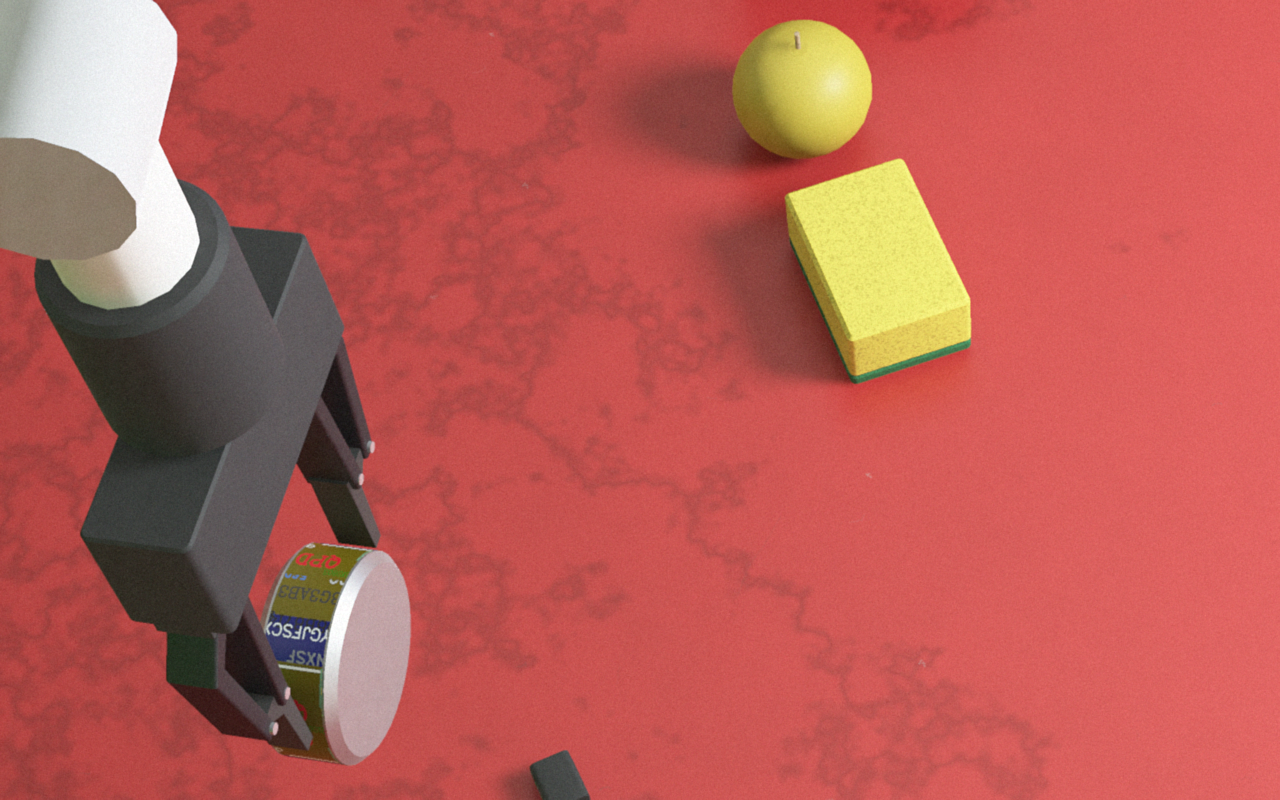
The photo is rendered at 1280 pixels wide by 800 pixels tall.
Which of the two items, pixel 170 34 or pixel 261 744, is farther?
pixel 261 744

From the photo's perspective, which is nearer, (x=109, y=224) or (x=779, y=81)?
(x=109, y=224)

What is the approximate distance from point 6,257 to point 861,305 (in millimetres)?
432

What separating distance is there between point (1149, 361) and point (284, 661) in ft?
1.52

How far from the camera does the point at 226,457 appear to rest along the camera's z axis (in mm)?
1068

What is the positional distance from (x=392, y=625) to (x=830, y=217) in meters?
0.34

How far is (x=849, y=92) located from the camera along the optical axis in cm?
150.0

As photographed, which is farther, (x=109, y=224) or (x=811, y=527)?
(x=811, y=527)

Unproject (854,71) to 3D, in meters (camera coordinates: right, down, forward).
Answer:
(0.102, -0.157, 1.502)

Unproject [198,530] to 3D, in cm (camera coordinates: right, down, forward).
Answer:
(-14.8, 4.4, 105.2)

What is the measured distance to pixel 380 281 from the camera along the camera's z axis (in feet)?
5.00

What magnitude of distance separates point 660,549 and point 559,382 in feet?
0.35

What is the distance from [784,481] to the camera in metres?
1.44

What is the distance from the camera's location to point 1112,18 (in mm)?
1570

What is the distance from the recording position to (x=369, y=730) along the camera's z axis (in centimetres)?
124.0

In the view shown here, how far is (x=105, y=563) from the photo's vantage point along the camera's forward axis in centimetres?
106.9

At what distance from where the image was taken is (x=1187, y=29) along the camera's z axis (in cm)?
156.1
